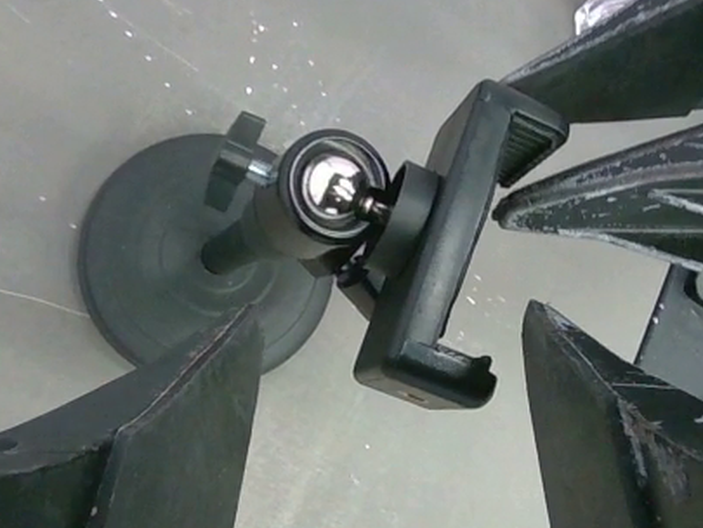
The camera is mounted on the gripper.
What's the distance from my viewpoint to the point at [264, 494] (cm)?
Approximately 31.3 centimetres.
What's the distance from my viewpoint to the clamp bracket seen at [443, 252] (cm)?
Approximately 13.8 centimetres.
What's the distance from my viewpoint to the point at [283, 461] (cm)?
Approximately 31.8 centimetres.
